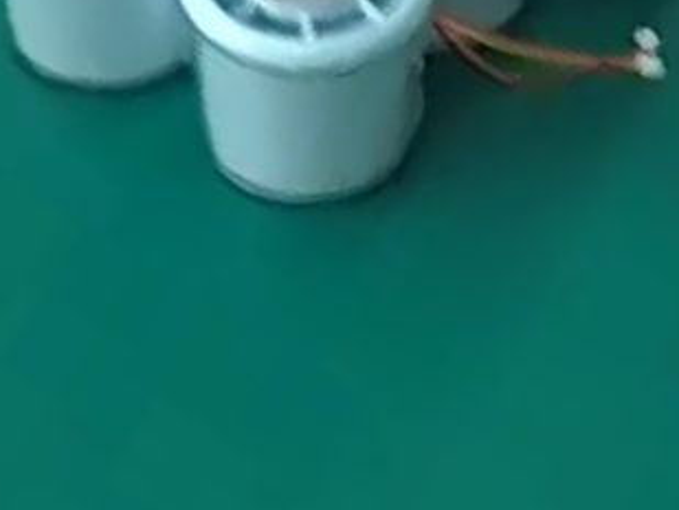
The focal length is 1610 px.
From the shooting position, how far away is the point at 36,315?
41.1cm

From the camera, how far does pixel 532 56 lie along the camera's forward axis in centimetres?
39.7

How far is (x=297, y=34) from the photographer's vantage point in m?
0.356

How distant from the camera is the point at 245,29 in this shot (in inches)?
14.04

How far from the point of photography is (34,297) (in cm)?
41.1

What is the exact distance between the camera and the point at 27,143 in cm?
41.3

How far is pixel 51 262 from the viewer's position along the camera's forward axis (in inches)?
16.26
